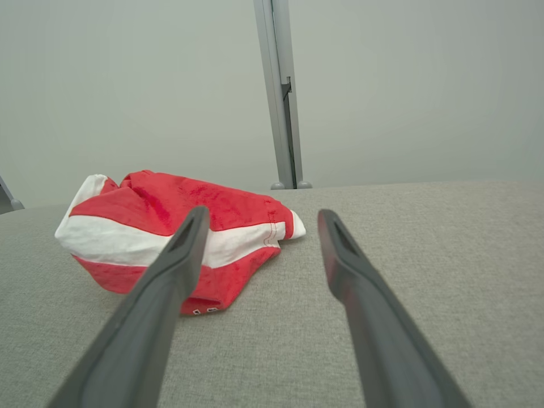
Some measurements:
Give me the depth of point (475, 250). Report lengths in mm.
261 mm

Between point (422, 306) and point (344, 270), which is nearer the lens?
point (344, 270)

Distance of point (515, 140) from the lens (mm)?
592 mm

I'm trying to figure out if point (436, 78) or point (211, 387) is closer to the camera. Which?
point (211, 387)

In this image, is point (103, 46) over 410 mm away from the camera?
yes

